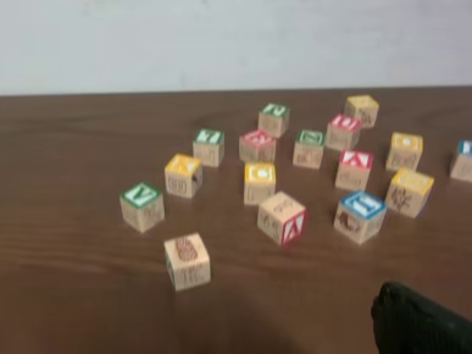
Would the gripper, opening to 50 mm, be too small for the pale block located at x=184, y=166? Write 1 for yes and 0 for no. 0
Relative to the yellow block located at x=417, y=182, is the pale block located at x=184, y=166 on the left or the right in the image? left
